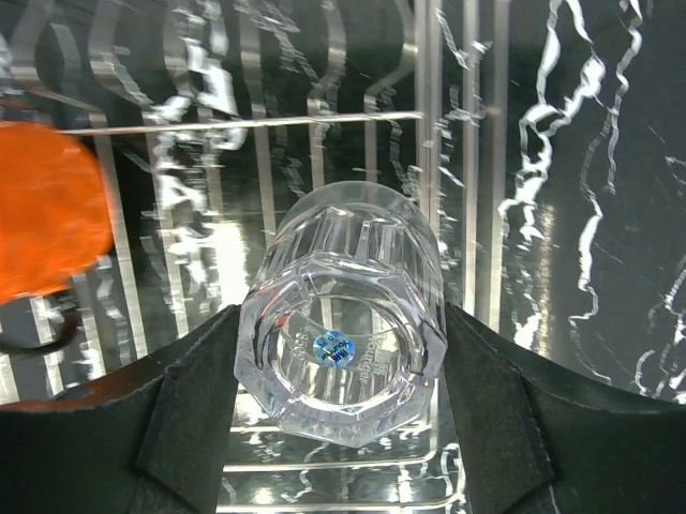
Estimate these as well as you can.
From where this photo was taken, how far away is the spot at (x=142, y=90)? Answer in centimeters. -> 25.1 cm
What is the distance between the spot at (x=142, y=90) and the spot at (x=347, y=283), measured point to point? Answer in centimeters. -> 20.8 cm
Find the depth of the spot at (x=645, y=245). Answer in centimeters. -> 26.4 cm
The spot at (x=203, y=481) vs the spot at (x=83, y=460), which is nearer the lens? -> the spot at (x=83, y=460)
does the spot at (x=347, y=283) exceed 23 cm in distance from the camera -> no
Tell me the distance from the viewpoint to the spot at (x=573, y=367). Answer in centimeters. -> 28.6 cm
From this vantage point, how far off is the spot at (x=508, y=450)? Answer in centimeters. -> 8.8 cm
